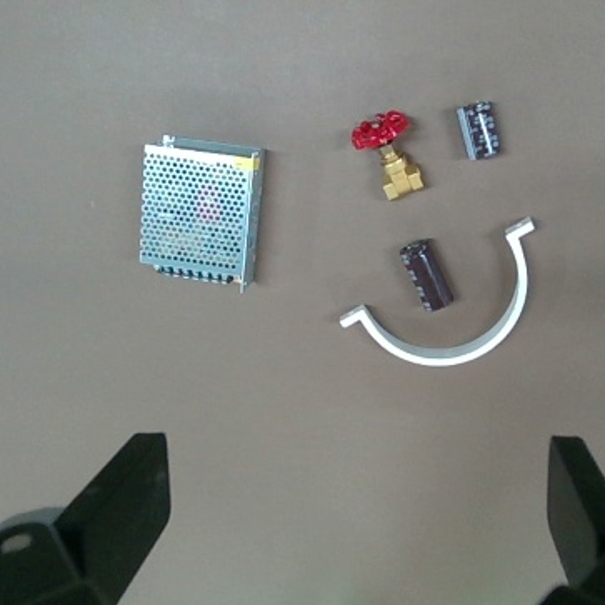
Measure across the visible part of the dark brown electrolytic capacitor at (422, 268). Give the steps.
Real size ≈ 6.6 cm
Edges: (412, 242), (439, 308)
Apparent size = √((439 - 412)² + (308 - 242)²) = 71 px
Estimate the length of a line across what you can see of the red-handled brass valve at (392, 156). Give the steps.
Real size ≈ 7.4 cm
Edges: (374, 118), (411, 193)
Apparent size = √((411 - 374)² + (193 - 118)²) = 84 px
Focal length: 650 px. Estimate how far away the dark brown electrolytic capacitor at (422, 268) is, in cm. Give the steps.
Depth = focal length × real size / apparent size = 650 × 6.6 / 71 = 60.4 cm
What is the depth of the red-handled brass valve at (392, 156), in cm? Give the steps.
Depth = focal length × real size / apparent size = 650 × 7.4 / 84 = 57.3 cm
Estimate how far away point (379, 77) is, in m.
0.58
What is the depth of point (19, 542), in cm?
10.6
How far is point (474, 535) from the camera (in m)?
0.66
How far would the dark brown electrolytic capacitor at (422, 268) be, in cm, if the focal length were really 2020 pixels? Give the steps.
Depth = focal length × real size / apparent size = 2020 × 6.6 / 71 = 187.8 cm
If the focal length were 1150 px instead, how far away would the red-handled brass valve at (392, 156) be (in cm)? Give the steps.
Depth = focal length × real size / apparent size = 1150 × 7.4 / 84 = 101.3 cm
